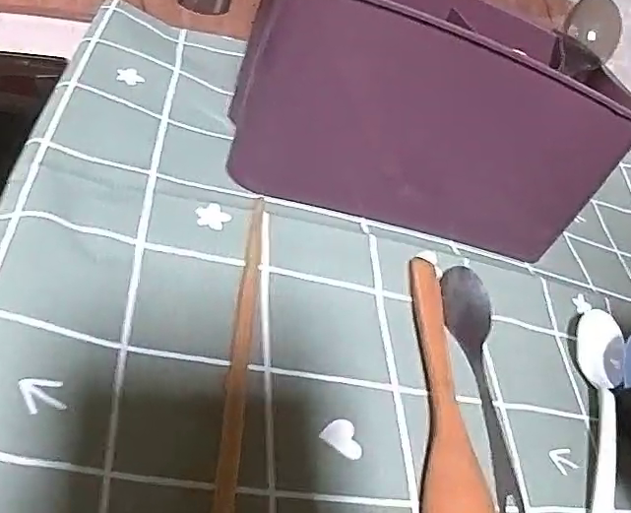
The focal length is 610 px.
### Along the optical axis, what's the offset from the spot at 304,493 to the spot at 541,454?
around 48 millimetres

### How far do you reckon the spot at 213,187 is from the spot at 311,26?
around 88 millimetres

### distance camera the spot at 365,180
around 275 millimetres

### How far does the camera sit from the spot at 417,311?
around 249 millimetres

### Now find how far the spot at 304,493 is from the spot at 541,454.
around 108 millimetres

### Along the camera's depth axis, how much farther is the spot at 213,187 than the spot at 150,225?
around 36 millimetres

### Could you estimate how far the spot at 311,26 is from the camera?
around 221 millimetres

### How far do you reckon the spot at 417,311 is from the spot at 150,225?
around 114 millimetres

